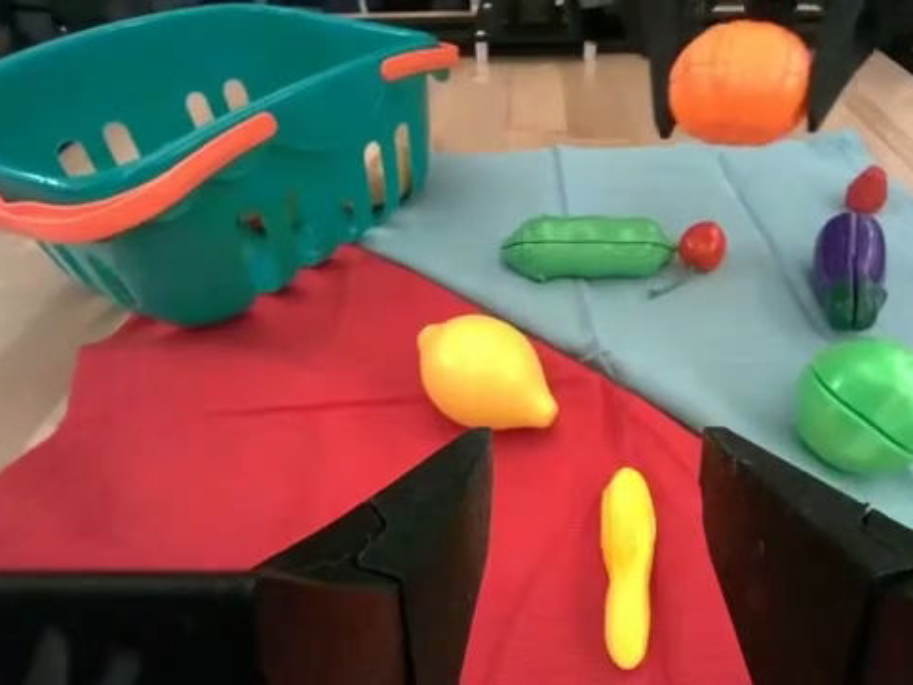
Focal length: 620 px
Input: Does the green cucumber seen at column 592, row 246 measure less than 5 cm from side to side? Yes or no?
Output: Yes.
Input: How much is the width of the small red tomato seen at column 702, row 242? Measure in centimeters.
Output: Approximately 2.4 cm.
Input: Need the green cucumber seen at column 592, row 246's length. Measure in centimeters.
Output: Approximately 8.8 cm.
